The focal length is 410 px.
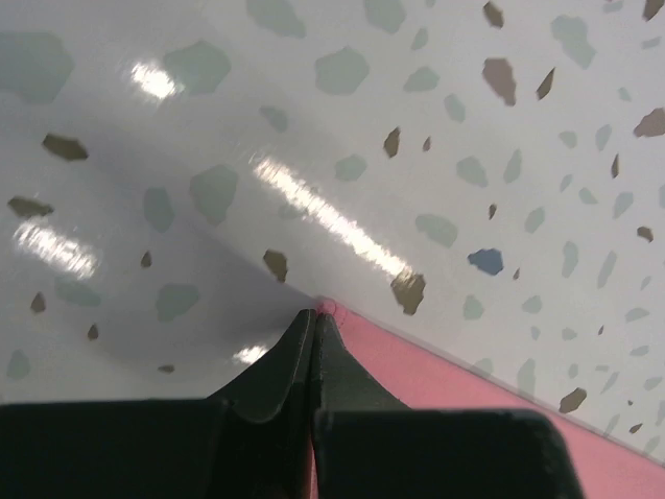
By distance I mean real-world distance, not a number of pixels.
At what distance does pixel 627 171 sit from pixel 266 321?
0.178 metres

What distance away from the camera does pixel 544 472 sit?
3.0 centimetres

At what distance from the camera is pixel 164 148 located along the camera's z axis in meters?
0.124

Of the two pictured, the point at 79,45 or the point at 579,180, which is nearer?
the point at 79,45

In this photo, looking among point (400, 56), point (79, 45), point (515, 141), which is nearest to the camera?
point (79, 45)

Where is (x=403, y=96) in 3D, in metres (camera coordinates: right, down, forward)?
(0.025, -0.054, 0.143)

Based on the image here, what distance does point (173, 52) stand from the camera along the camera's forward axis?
118mm

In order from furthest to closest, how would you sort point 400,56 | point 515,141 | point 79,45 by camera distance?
point 515,141
point 400,56
point 79,45

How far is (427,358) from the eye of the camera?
0.580 ft

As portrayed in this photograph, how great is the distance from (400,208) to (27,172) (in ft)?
0.388

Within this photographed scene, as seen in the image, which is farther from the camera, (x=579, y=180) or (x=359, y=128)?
(x=579, y=180)

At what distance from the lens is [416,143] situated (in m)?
0.149

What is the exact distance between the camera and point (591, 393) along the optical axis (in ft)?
0.724

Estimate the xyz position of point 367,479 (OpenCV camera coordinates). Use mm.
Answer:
(3, 17, 30)

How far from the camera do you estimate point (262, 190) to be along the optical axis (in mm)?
136

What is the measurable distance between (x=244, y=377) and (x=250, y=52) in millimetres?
95

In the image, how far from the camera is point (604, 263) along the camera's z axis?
7.77 inches

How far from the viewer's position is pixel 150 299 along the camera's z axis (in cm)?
13.4

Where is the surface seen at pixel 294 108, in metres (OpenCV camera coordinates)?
(-0.012, -0.046, 0.133)

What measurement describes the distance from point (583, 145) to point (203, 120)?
0.514ft

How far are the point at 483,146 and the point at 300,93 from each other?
2.97 inches

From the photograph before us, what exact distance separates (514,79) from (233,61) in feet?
0.346
